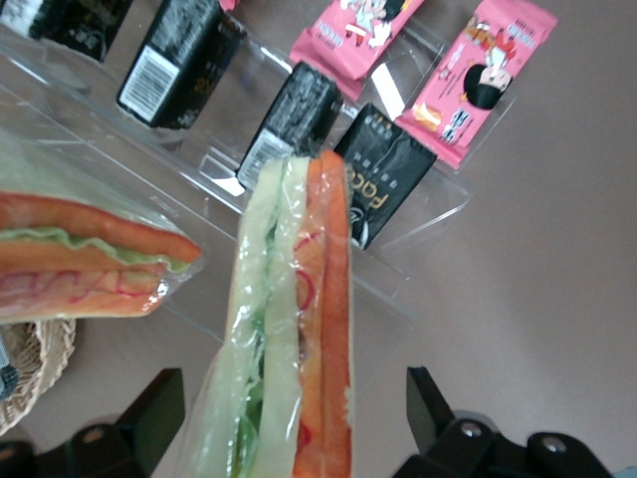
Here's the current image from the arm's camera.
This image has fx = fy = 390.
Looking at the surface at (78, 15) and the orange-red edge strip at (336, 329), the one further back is the surface at (78, 15).
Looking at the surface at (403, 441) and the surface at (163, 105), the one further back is the surface at (403, 441).
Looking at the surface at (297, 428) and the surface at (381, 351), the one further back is the surface at (381, 351).
